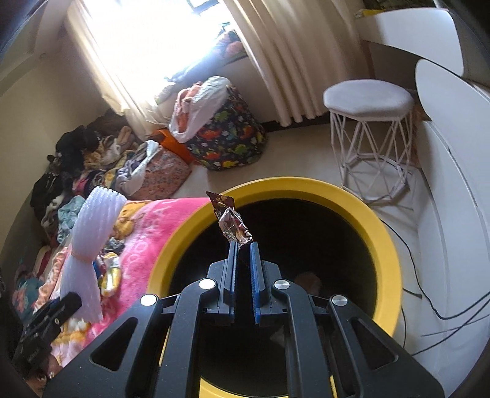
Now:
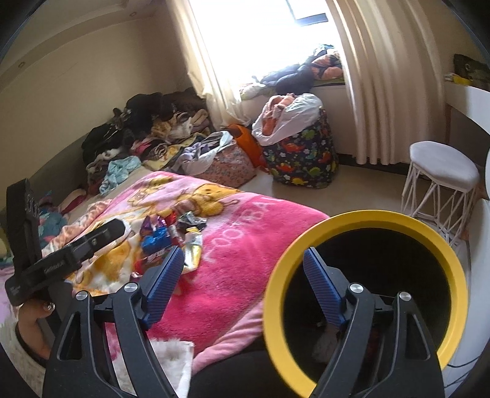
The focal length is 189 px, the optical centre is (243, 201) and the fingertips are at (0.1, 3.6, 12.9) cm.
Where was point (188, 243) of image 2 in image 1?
[108, 268]
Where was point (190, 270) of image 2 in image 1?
[112, 291]
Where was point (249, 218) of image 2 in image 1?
[151, 227]
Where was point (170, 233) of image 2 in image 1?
[97, 264]
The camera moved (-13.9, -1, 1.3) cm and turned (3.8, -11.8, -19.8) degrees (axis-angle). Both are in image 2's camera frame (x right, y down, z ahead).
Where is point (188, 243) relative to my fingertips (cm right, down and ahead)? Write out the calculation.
Match in image 1: (108, 268)
Lens distortion: too large to triangulate
Estimated depth ≈ 31.6 cm
Right of the camera ≈ -9.8 cm
Down from the camera ≈ 7.4 cm
Offset = (right, down, depth) − fingertips = (-9.8, 7.4, 31.6) − (0.1, 3.6, 12.9) = (-9.9, 3.8, 18.7) cm
Between the fingers? no
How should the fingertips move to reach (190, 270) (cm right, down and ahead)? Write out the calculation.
Match in image 1: (112, 291)
Lens distortion: too large to triangulate
Estimated depth ≈ 26.4 cm
Right of the camera ≈ -8.1 cm
Down from the camera ≈ 10.5 cm
Offset = (right, down, depth) − fingertips = (-8.1, 10.5, 26.4) − (0.1, 3.6, 12.9) = (-8.2, 6.9, 13.5) cm
Between the fingers? no
